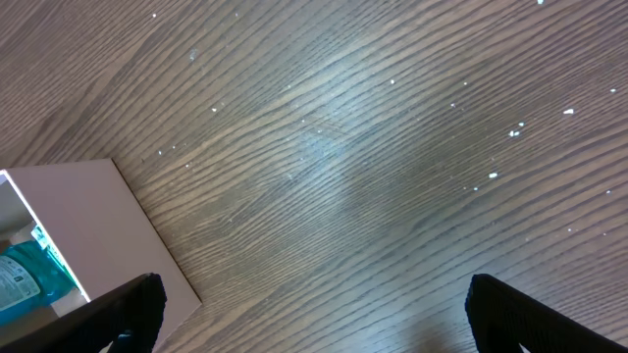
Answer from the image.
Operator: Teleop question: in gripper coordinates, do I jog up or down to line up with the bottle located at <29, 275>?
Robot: down
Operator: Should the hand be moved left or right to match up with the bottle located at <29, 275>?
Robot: left
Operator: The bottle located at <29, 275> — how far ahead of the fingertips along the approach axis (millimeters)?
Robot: 183 mm
